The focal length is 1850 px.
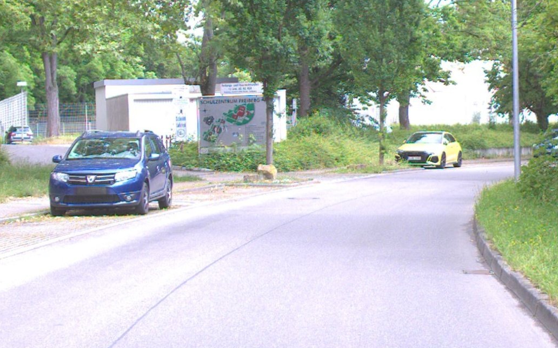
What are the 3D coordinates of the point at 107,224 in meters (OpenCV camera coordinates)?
(-2.73, 0.80, 29.54)

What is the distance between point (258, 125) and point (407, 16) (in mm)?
6496

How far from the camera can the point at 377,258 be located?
22691 mm

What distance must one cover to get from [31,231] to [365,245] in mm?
5752

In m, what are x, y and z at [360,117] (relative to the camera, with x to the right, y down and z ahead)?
(3.47, -2.39, 78.73)

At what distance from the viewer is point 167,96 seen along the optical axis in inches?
3036

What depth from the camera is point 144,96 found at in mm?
76972

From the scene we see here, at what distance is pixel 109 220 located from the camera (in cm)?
3147

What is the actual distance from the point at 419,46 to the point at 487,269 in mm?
45062

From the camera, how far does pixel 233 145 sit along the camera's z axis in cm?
6552

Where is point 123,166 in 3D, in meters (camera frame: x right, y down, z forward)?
(-2.76, -0.12, 32.78)

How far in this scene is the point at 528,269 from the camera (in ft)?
62.6

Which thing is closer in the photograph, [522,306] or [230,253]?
[522,306]

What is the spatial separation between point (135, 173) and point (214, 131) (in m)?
45.0

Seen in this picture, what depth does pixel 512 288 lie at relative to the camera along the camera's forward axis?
1856cm

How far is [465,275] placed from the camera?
20162 millimetres

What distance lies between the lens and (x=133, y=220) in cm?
3109

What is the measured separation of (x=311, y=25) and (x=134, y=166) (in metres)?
19.1

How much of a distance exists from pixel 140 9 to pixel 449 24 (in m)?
32.1
